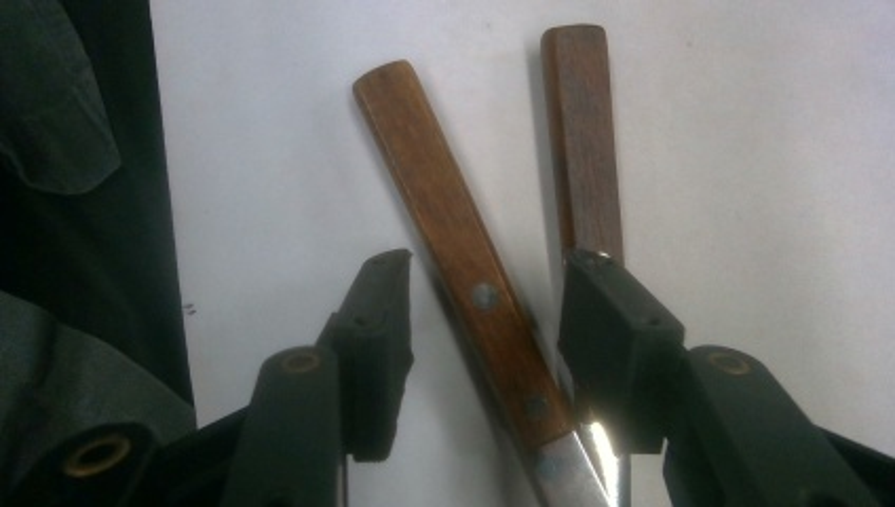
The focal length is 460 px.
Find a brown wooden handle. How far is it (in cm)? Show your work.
Position in the image: (389, 94)
Opposite edges: (377, 68), (551, 439)
Apparent size = √((551 − 377)² + (439 − 68)²) = 410 px
Real size ≈ 9.7 cm
Depth = focal length × real size ÷ apparent size = 460 × 9.7 ÷ 410 = 10.9 cm
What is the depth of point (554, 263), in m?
0.120
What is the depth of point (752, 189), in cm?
12.4
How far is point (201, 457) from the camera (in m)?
0.061
